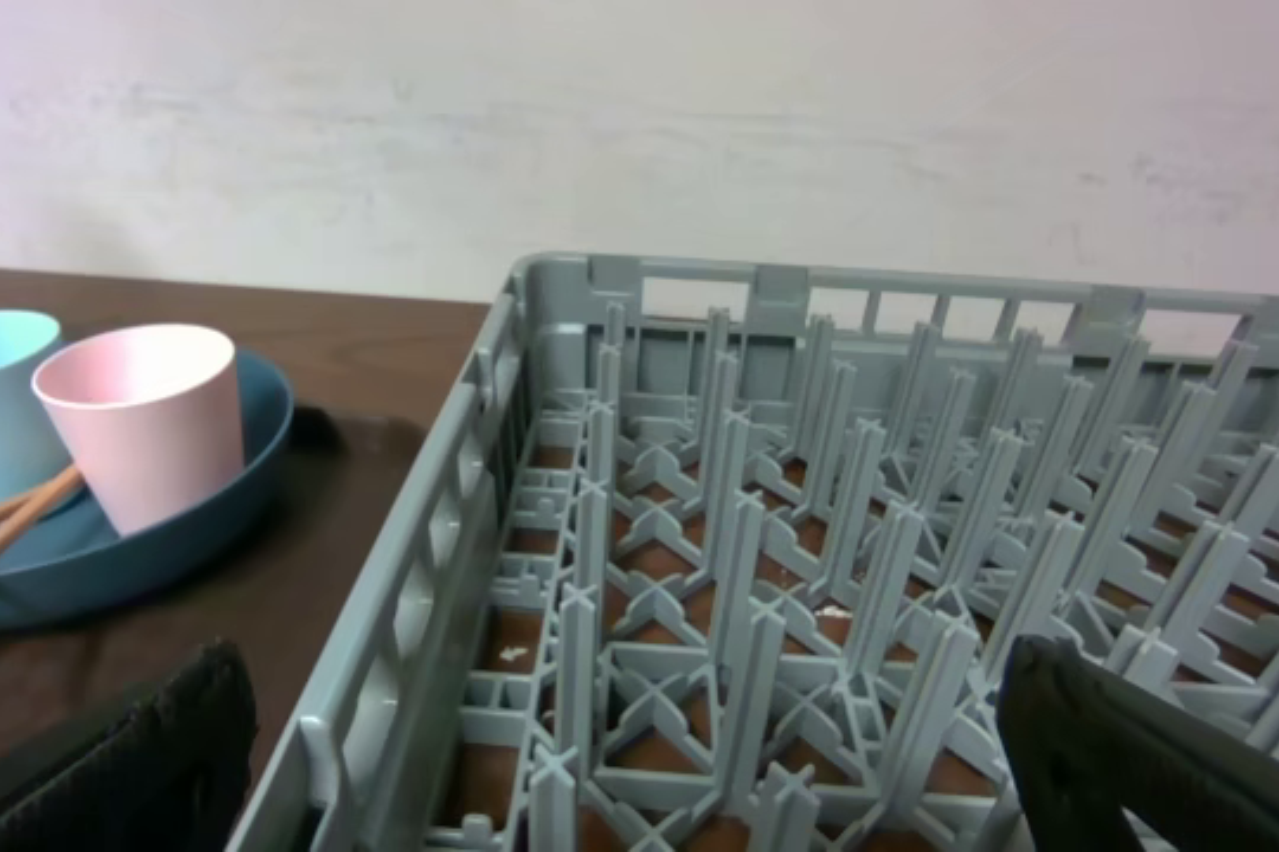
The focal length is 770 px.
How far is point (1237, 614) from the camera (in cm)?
34.3
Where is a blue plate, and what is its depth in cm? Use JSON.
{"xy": [76, 569], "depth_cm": 28.3}
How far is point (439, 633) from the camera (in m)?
0.248
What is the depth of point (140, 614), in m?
0.321
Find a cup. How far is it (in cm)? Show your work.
Pixel: (145, 453)
Opposite edges: (72, 455), (235, 373)
Apparent size = sqrt((235 - 72)**2 + (455 - 373)**2) = 182 px
Actual size ~ 7.1 cm
Distance = focal length * actual size / apparent size = 770 * 7.1 / 182 = 30.0 cm
